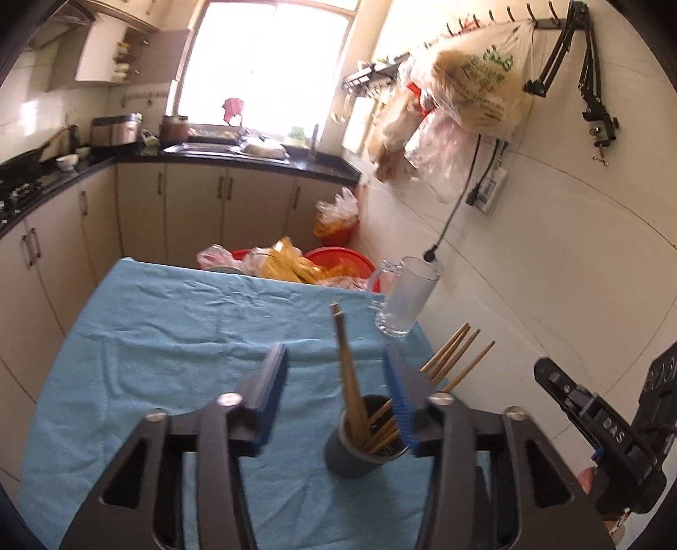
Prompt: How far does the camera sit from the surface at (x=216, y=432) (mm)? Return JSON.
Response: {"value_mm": 61}

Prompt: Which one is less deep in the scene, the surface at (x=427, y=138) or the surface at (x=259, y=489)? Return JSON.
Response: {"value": "surface at (x=259, y=489)"}

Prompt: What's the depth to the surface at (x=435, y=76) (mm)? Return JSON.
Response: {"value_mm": 390}

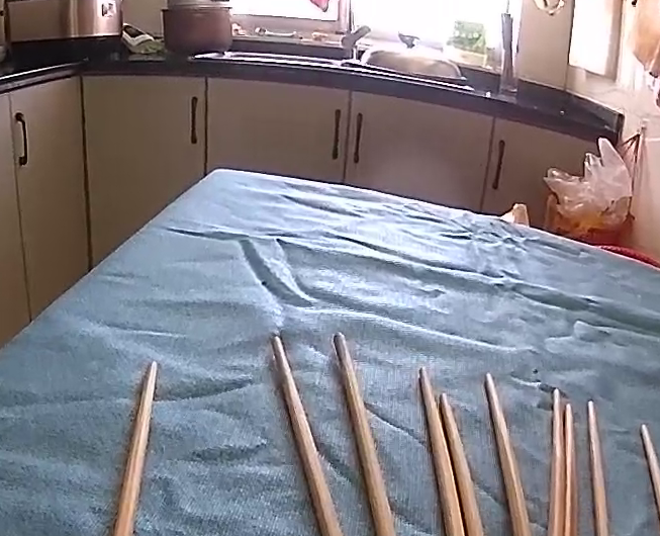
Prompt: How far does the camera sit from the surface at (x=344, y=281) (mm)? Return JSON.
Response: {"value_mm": 454}

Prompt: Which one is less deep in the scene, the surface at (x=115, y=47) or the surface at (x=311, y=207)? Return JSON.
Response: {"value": "surface at (x=311, y=207)"}

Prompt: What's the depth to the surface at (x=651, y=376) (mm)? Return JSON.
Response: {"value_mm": 415}

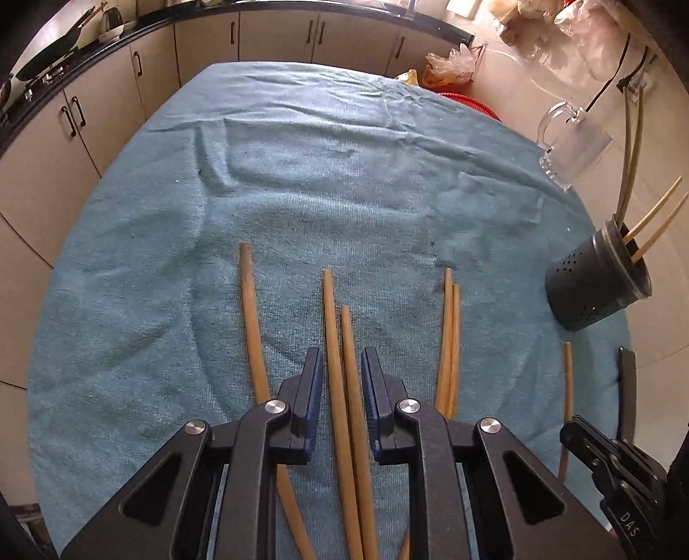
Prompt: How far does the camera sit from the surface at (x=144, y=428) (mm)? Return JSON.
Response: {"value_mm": 99}

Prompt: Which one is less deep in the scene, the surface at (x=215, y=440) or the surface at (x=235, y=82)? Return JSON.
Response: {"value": "surface at (x=215, y=440)"}

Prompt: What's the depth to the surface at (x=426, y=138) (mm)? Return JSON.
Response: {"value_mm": 256}

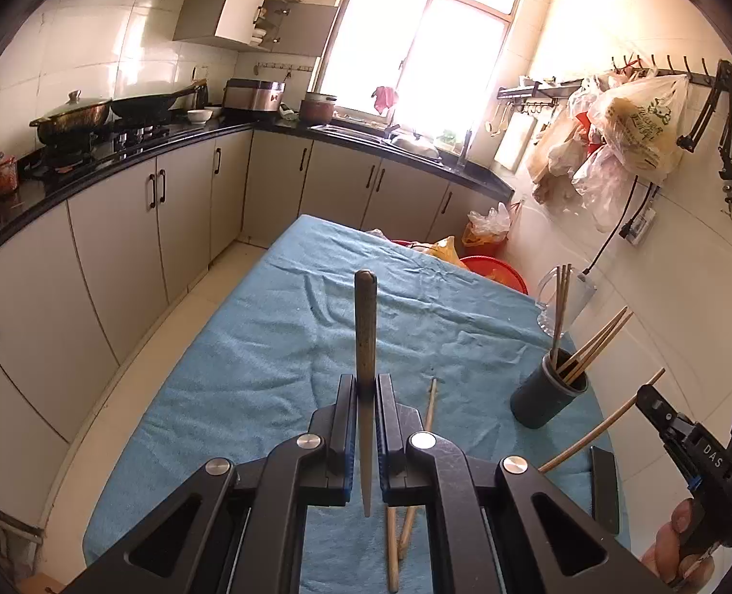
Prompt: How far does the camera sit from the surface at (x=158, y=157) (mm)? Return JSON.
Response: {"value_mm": 744}

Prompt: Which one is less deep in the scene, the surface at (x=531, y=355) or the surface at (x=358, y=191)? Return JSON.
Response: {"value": "surface at (x=531, y=355)"}

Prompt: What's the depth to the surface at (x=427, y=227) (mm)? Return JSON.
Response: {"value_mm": 1563}

